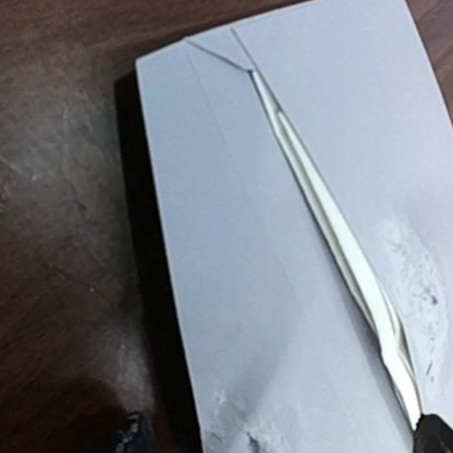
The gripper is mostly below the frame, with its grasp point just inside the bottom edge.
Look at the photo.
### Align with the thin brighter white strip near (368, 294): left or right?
Easy: right.

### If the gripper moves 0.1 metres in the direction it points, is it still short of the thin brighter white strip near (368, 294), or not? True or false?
False.

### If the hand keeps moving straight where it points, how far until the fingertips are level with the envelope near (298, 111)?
Approx. 6.6 centimetres.

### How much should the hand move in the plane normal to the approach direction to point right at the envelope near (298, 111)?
The gripper should go 0.4 centimetres to the right and 5.9 centimetres up.

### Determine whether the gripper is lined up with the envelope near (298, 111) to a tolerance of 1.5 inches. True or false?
False.

